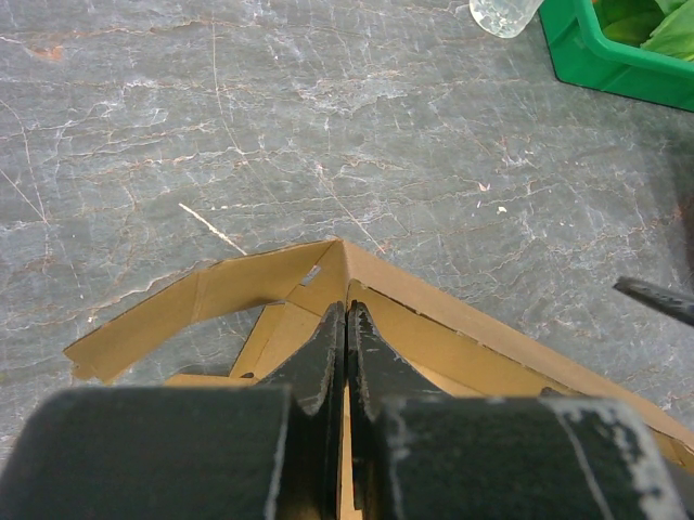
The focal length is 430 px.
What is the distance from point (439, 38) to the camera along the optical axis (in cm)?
40.7

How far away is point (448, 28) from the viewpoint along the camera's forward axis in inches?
16.38

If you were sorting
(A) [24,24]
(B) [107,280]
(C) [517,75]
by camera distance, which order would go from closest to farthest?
1. (B) [107,280]
2. (A) [24,24]
3. (C) [517,75]

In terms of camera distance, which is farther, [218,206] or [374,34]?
[374,34]

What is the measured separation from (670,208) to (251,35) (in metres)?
0.446

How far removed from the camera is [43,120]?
264 mm

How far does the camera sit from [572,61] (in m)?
0.427

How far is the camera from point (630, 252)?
1.313 feet

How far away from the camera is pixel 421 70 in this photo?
0.385m

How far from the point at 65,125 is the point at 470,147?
30.6 cm

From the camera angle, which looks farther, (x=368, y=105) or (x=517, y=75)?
(x=517, y=75)

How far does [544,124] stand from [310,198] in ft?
0.862

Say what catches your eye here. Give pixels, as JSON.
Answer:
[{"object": "paper box", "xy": [455, 336]}]

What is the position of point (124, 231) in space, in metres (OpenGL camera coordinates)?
(-0.141, 0.018, -0.259)

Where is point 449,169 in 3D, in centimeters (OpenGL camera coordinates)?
(8.1, 7.7, -35.9)

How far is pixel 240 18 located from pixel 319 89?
0.278ft

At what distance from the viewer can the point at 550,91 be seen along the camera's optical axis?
17.24 inches

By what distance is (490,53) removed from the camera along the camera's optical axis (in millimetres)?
425
